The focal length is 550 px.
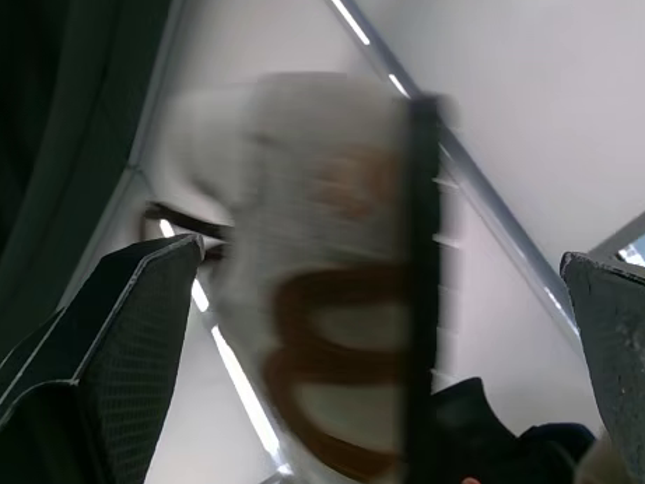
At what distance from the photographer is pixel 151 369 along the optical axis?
0.270ft

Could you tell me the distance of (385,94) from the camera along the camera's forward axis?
12.8cm

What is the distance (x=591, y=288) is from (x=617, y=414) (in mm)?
22

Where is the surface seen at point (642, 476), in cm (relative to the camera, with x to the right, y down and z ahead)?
(4.7, 3.4, 7.7)

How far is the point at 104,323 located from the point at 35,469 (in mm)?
18

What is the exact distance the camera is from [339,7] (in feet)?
3.78

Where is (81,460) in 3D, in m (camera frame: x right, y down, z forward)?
(-0.029, 0.026, 0.068)

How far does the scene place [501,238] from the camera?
0.96 meters

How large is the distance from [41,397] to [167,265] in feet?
0.11

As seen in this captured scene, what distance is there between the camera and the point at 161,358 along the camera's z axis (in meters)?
0.09

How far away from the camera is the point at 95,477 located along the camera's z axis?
0.07 meters

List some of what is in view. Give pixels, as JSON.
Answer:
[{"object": "shoe", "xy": [333, 308]}]

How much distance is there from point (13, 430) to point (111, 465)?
0.047 feet

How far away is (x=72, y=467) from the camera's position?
67 millimetres

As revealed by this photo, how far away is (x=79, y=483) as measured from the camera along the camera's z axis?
6.9cm
